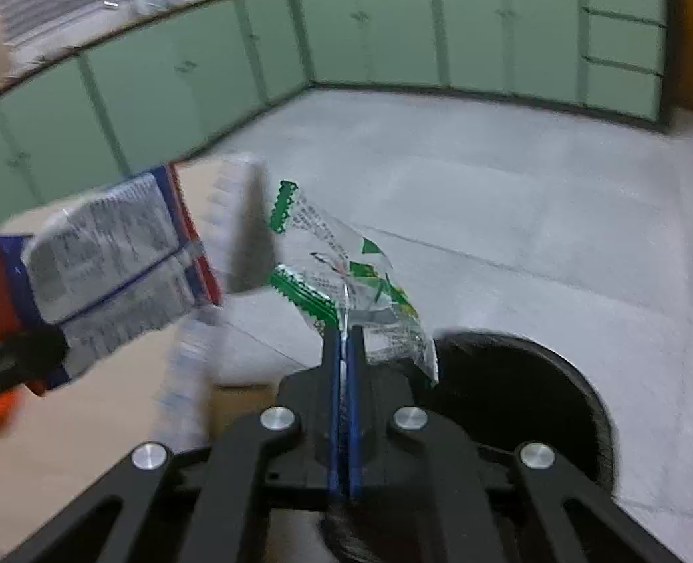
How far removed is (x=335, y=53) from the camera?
2134mm

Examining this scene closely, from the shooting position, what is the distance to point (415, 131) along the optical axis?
1.67 metres

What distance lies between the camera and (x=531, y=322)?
2.812ft

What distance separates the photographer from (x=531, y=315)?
0.87 metres

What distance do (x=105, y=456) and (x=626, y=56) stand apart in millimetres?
1990

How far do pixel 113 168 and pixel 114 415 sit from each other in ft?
5.57

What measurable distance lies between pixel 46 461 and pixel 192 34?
1.99 m

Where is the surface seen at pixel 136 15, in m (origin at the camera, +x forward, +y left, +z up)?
(1.703, 1.199, 1.461)

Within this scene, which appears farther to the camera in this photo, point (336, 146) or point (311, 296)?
point (336, 146)

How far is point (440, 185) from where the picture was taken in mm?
1331

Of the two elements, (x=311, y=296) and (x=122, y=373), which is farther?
(x=122, y=373)

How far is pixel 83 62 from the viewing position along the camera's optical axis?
126.2 cm

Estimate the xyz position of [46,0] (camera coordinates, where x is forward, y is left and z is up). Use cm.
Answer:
(127.6, 156.8, 139.0)

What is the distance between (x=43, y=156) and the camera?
4.204ft

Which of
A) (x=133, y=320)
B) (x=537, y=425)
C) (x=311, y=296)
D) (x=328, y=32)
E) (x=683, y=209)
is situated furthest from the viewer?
(x=328, y=32)

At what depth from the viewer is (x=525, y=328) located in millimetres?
848

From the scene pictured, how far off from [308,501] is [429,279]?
3.202 feet

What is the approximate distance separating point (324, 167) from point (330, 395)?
61.30 inches

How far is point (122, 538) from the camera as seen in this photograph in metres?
0.05

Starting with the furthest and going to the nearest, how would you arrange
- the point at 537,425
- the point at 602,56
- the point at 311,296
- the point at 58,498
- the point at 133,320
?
1. the point at 602,56
2. the point at 537,425
3. the point at 58,498
4. the point at 133,320
5. the point at 311,296

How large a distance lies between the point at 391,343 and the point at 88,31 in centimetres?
241.0

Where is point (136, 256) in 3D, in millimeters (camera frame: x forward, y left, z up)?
(160, 91, 9)

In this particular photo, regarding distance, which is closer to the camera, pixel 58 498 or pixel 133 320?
pixel 133 320
